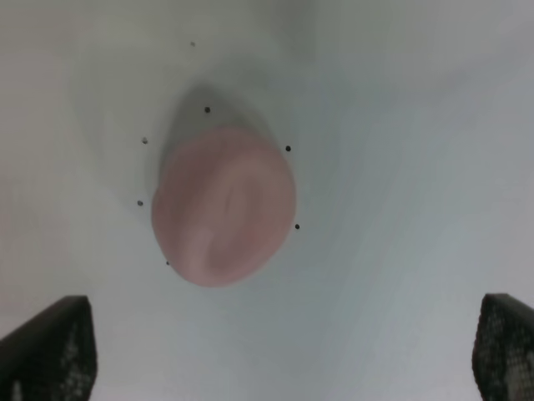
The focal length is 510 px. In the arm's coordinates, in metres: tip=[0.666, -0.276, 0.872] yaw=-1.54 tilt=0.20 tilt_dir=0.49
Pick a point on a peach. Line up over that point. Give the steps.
Peach: at (223, 215)
Spot straight below the gripper: (287, 218)
Gap right in the image ≈ -0.027 m
Gap up in the image ≈ 0.004 m
Image right, in the arm's axes = (cos(yaw), sin(yaw)) = (cos(-1.54), sin(-1.54)) = (0.031, -1.000)
Image up, in the arm's axes = (-sin(yaw), cos(yaw)) = (1.000, 0.031)
Move = gap right × image right + gap up × image up = -0.027 × (0.031, -1.000) + 0.004 × (1.000, 0.031) = (0.003, 0.027) m
Target = tip + move = (0.666, -0.276) + (0.003, 0.027) = (0.669, -0.249) m
Distance to move = √(0.003² + 0.027²) = 0.027 m
Lined up already (within 0.02 m)? 0.027 ≥ 0.02, so no
